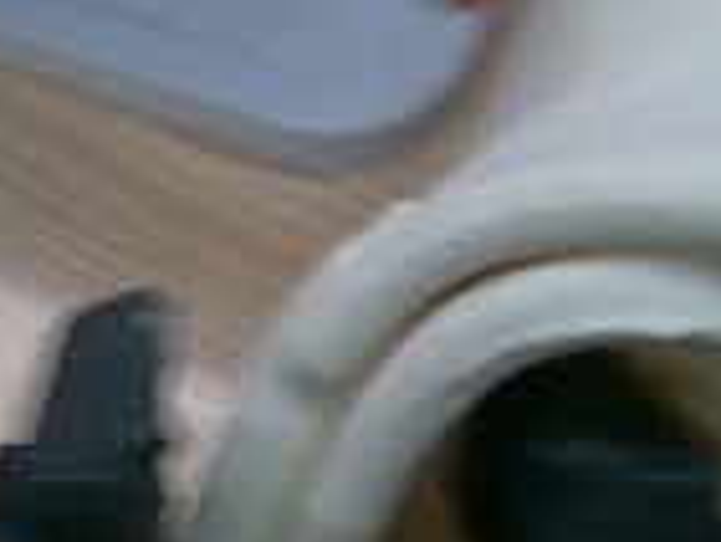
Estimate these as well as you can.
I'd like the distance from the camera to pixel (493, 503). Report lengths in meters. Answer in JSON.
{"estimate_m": 0.087}
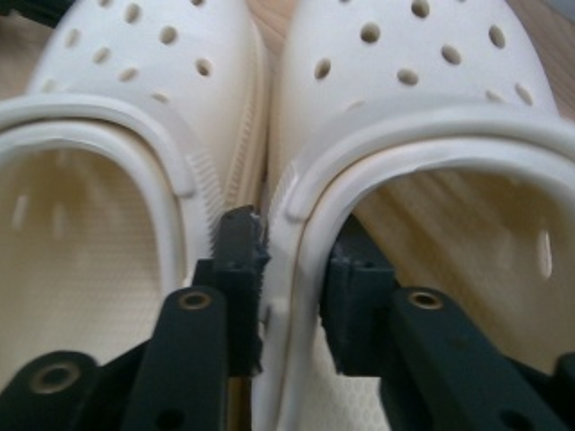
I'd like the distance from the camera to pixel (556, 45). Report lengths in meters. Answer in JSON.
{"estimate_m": 0.209}
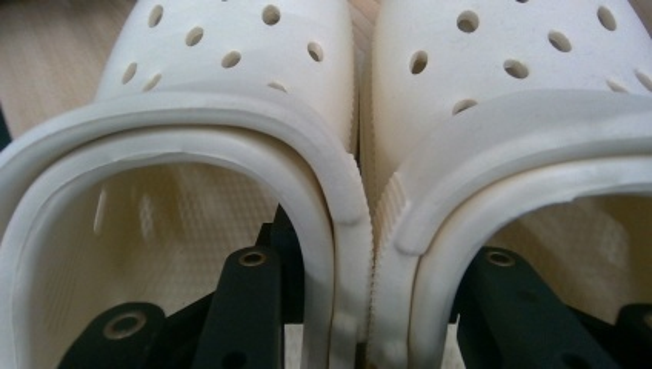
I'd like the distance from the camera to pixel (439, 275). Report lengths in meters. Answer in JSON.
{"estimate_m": 0.067}
